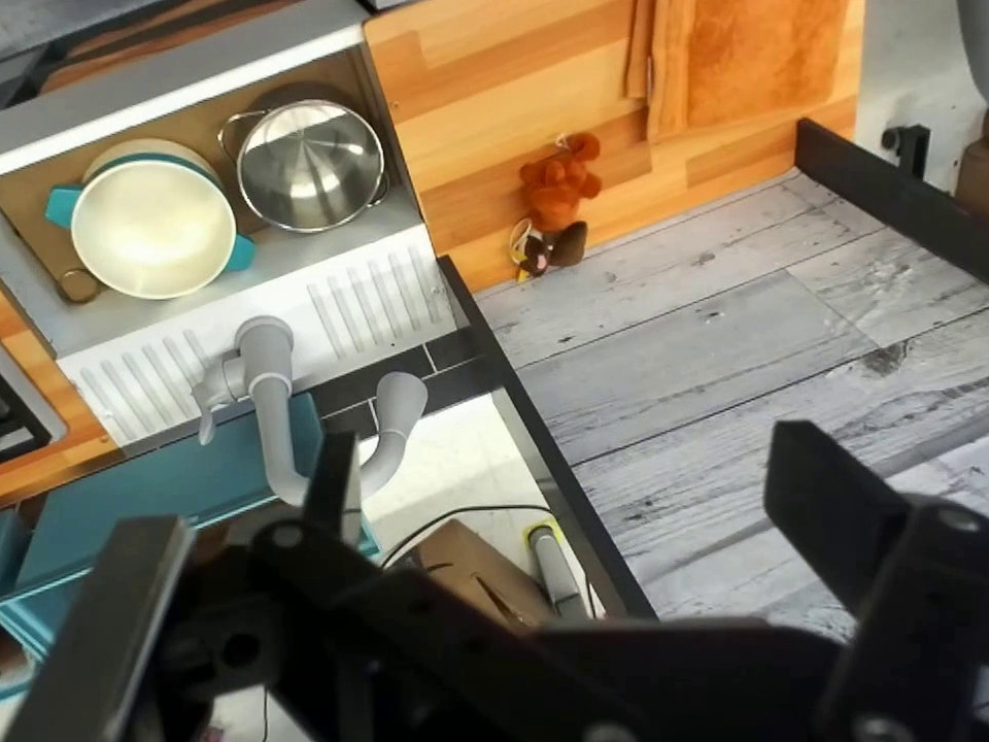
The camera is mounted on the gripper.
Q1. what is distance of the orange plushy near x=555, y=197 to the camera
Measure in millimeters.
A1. The distance from the camera to the orange plushy near x=555, y=197 is 617 millimeters.

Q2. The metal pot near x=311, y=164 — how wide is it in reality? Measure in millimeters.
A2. Measured across, the metal pot near x=311, y=164 comes to 124 millimeters.

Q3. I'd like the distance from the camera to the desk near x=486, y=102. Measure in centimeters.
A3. From the lens, the desk near x=486, y=102 is about 58.0 centimeters away.

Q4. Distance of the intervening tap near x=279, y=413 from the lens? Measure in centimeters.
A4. Looking through the camera, the intervening tap near x=279, y=413 is about 57.6 centimeters away.

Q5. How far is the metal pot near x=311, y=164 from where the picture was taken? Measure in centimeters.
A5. The metal pot near x=311, y=164 appears at a camera distance of 64.0 centimeters.

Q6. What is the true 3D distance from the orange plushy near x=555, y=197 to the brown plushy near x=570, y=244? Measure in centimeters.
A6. The orange plushy near x=555, y=197 and the brown plushy near x=570, y=244 sit about 4.6 centimeters from each other.

